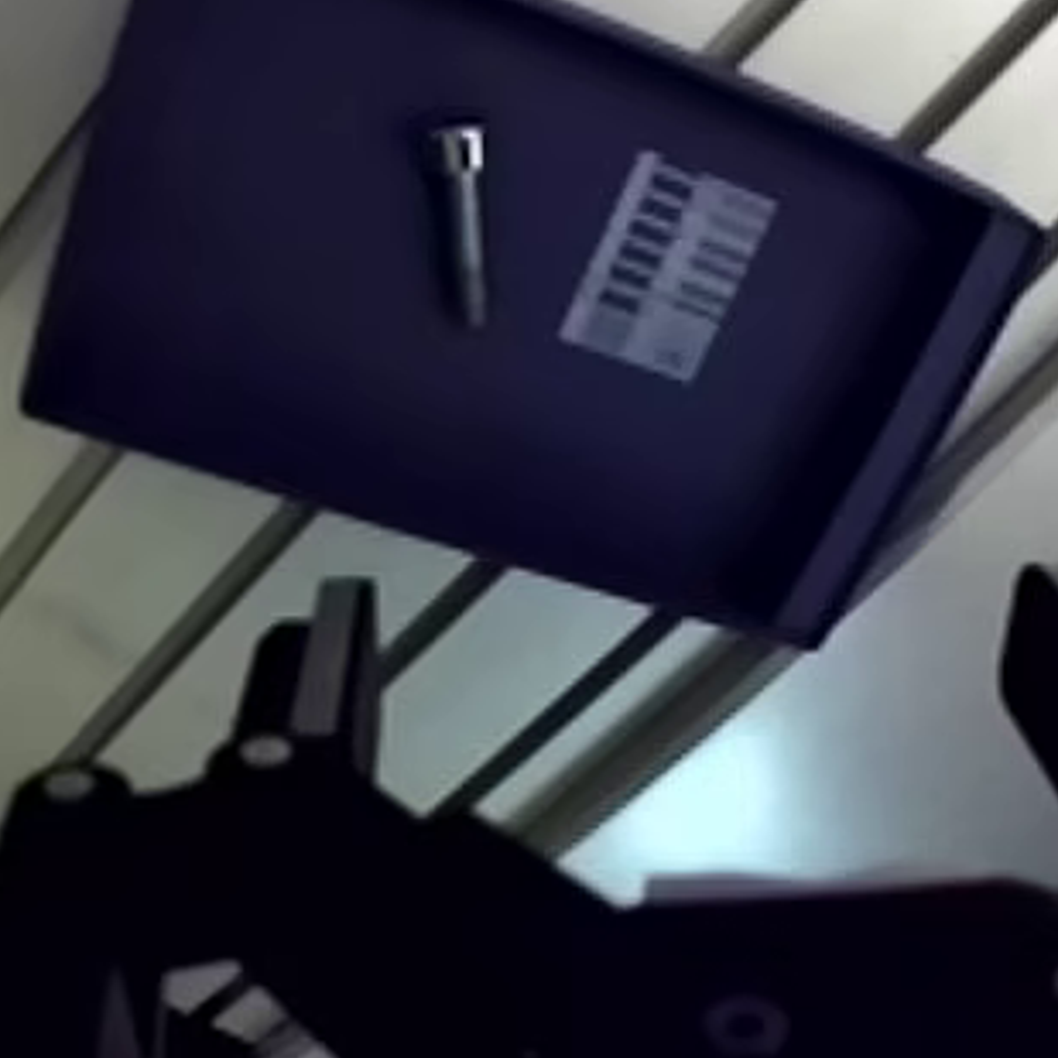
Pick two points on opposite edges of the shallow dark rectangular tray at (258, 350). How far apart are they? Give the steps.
True size ≈ 12.6 cm
Edge pixels: (456, 544), (615, 30)
Apparent size = √((615 − 456)² + (544 − 30)²) = 538 px
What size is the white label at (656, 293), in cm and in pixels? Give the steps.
True size ≈ 4.9 cm
Edge pixels: (627, 360), (710, 176)
Apparent size = √((710 − 627)² + (360 − 176)²) = 202 px
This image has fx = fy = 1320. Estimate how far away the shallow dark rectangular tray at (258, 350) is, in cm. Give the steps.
Distance = focal length × true size / apparent size = 1320 × 12.6 / 538 = 30.9 cm
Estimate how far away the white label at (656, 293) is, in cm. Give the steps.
Distance = focal length × true size / apparent size = 1320 × 4.9 / 202 = 32.0 cm
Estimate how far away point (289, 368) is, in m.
0.315
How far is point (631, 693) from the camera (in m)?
0.376
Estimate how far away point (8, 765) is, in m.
0.377
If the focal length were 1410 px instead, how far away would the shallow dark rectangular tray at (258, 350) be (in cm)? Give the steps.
Distance = focal length × true size / apparent size = 1410 × 12.6 / 538 = 33.0 cm
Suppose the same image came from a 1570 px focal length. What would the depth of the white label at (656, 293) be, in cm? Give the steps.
Distance = focal length × true size / apparent size = 1570 × 4.9 / 202 = 38.1 cm
